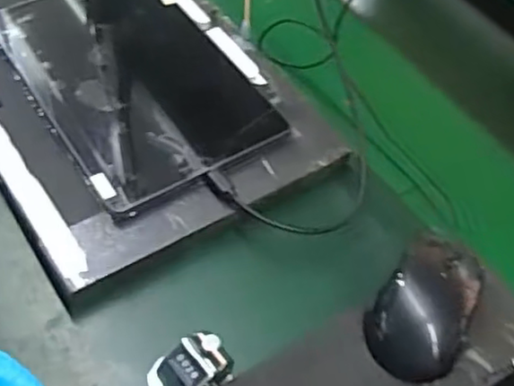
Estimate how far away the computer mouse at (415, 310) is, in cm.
45.2
